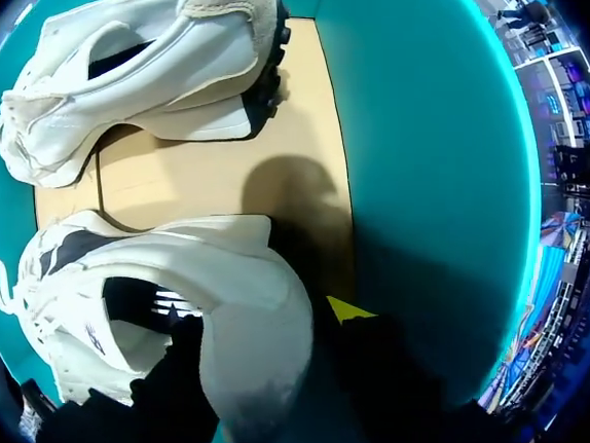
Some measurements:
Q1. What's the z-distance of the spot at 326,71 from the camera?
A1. Close to 148 mm.

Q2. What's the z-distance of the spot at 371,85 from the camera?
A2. Close to 97 mm.

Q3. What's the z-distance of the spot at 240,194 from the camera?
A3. Close to 151 mm.

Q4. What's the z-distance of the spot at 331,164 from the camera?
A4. Close to 157 mm.

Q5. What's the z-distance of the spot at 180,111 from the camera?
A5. Close to 99 mm.

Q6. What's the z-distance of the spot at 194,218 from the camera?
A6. Close to 139 mm.

